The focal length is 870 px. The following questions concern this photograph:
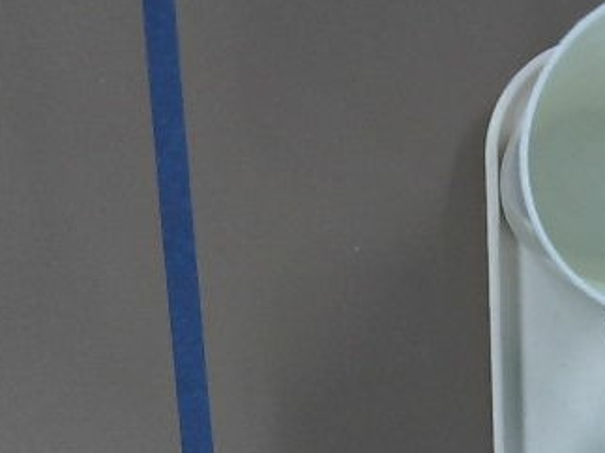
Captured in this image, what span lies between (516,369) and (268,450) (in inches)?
3.23

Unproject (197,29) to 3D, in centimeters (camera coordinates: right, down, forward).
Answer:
(-3.2, -6.0, 27.8)

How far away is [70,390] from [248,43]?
12.1cm

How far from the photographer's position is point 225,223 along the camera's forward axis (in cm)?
27.5

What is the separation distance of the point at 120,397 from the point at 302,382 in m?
0.057

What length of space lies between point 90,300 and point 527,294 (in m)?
0.136

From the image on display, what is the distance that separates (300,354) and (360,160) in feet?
0.209

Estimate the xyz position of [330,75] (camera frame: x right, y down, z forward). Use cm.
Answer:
(0.9, -4.6, 27.5)

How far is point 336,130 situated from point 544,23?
0.073m

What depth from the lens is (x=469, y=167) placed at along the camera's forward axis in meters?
0.272

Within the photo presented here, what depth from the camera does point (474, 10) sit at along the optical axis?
27.4cm

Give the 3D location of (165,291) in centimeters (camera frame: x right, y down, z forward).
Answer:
(-4.2, 2.0, 27.5)

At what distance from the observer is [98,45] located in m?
0.279

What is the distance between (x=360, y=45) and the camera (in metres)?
0.275

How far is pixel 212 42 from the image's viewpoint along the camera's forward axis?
0.911 feet

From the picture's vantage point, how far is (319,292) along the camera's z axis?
273 mm

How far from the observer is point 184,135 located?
277 mm

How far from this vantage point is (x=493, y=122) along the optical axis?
262mm
